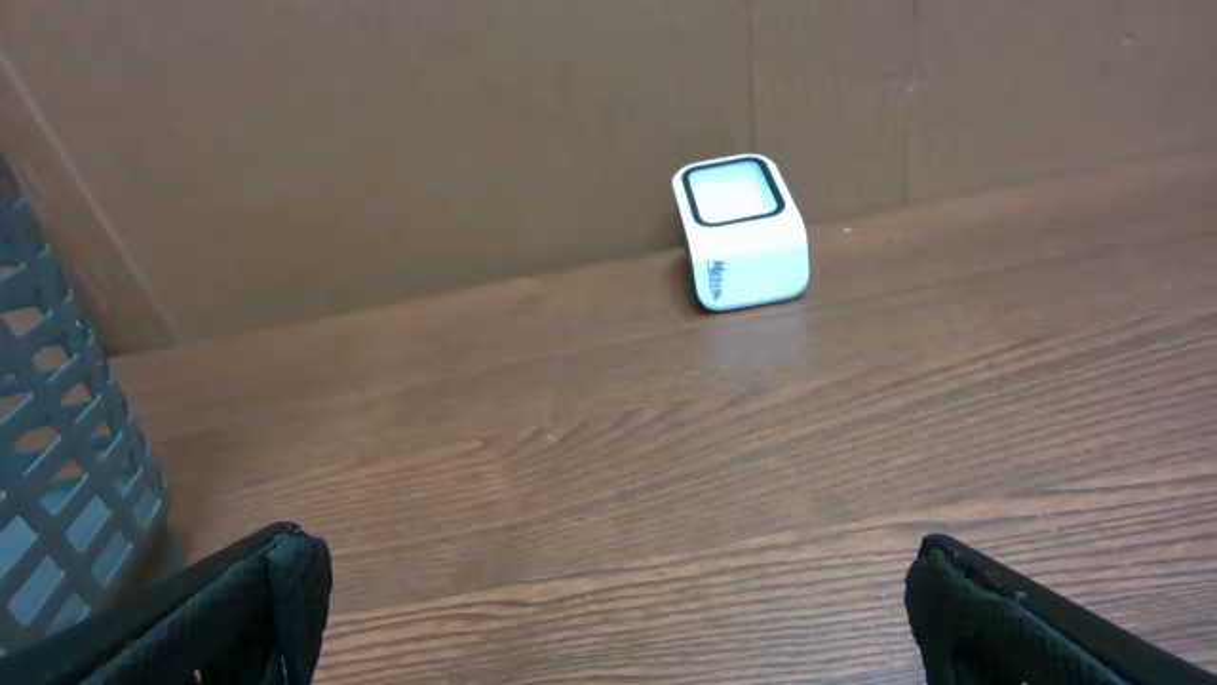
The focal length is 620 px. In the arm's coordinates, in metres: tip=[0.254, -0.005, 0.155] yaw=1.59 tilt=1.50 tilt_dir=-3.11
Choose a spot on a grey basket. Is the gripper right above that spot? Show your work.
Grey basket: at (82, 482)
Where the gripper would land: below the picture
Offset right in the picture ≈ -0.258 m
Offset up in the picture ≈ 0.143 m
Picture right, in the arm's axes = (cos(yaw), sin(yaw)) = (cos(1.59), sin(1.59)) = (-0.019, 1.000)
Picture up, in the arm's axes = (-sin(yaw), cos(yaw)) = (-1.000, -0.019)
Move = offset right * picture right + offset up * picture up = -0.258 * (-0.019, 1.000) + 0.143 * (-1.000, -0.019) = (-0.138, -0.261) m
Target = tip + move = (0.254, -0.005) + (-0.138, -0.261) = (0.116, -0.266) m
Distance to move = sqrt((-0.138)^2 + (-0.261)^2) = 0.295 m
Lined up (within 0.02 m)? 0.295 >= 0.02, so no
